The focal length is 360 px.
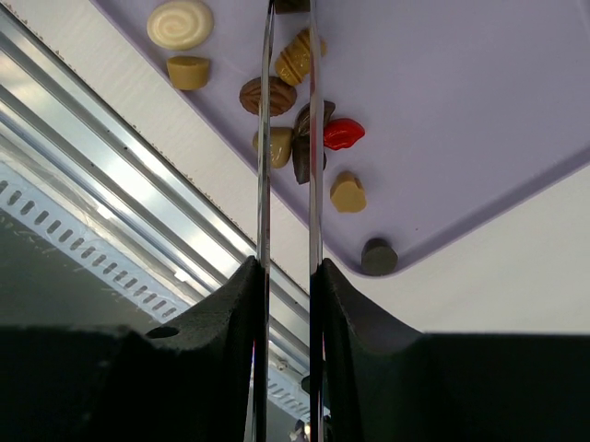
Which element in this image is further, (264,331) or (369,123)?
(369,123)

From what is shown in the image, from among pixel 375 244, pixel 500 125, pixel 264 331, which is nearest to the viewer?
pixel 264 331

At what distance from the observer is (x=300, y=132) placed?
0.235 meters

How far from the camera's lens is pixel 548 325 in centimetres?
34.3

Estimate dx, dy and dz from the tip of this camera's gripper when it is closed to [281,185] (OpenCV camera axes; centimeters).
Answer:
(-0.8, -4.4, 11.6)

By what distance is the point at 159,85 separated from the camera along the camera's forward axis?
0.233 meters

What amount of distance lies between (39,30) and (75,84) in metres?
0.033

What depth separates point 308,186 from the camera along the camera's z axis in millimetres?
269

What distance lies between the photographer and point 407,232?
0.939ft

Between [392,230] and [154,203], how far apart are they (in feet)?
0.613

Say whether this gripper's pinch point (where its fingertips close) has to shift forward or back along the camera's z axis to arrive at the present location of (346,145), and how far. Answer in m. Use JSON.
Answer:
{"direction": "forward", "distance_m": 0.091}

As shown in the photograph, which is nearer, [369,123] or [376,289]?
[369,123]

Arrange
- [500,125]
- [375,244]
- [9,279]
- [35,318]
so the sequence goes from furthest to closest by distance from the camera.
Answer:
[35,318], [9,279], [375,244], [500,125]

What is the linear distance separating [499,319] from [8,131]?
43.2 cm

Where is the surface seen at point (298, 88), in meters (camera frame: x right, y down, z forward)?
(0.001, -0.084, 0.229)

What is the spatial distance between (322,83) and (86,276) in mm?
257

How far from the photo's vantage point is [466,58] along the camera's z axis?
8.68 inches

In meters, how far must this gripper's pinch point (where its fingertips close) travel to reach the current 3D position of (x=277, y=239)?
0.146

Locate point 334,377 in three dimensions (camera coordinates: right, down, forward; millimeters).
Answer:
(9, 38, 88)

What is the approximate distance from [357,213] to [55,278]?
267mm

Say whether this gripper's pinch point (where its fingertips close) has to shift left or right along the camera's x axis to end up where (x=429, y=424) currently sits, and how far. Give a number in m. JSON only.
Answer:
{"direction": "right", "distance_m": 0.016}

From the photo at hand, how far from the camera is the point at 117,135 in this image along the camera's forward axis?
0.251 metres

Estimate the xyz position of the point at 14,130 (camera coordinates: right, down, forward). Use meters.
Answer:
(-0.196, -0.063, 0.249)

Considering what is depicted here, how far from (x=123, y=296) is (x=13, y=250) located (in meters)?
0.095

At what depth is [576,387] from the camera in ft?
0.101

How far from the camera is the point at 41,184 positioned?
269 mm
